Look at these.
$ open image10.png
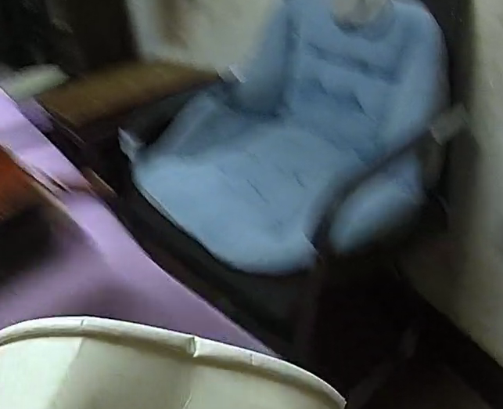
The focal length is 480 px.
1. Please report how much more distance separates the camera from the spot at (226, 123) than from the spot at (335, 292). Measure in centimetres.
39.4 cm.
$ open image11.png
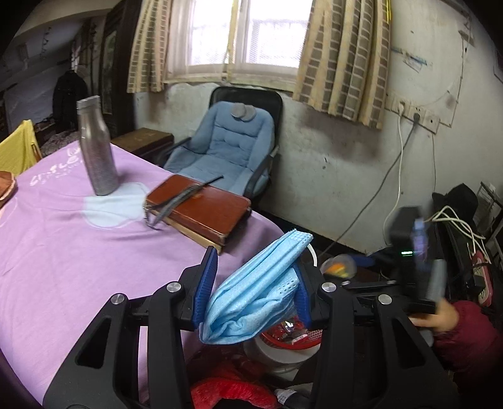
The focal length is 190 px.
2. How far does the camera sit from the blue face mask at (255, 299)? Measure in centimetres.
8.6 cm.
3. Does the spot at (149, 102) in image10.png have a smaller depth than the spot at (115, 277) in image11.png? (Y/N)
N.
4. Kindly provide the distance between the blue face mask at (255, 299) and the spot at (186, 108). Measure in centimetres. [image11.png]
142.2 cm.
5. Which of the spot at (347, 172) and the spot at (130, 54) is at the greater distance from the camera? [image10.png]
The spot at (130, 54).
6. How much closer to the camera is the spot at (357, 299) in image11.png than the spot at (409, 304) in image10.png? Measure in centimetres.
105.6 cm.
